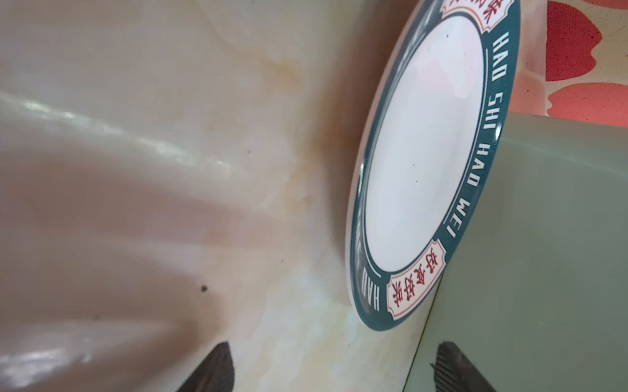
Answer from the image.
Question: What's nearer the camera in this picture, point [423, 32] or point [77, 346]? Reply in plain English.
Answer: From the camera's viewpoint, the closer of point [423, 32] and point [77, 346] is point [77, 346].

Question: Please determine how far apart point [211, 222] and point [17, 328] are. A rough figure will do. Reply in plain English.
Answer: The vector from point [211, 222] to point [17, 328] has a length of 4 cm.

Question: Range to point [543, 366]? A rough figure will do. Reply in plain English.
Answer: In camera coordinates, point [543, 366] has a depth of 25 cm.

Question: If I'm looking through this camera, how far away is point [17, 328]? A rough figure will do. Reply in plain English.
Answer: The depth of point [17, 328] is 7 cm.

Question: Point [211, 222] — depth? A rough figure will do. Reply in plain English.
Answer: The distance between the lens and point [211, 222] is 9 cm.

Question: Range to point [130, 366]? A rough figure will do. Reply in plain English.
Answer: The distance between the lens and point [130, 366] is 9 cm.

